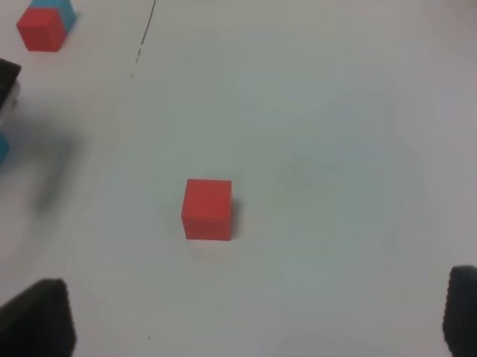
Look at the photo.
how far till the fingertips are even with the red cube
[m] Number only.
0.246
I need to line up with the red cube. How far sideways? [m]
left by 0.023
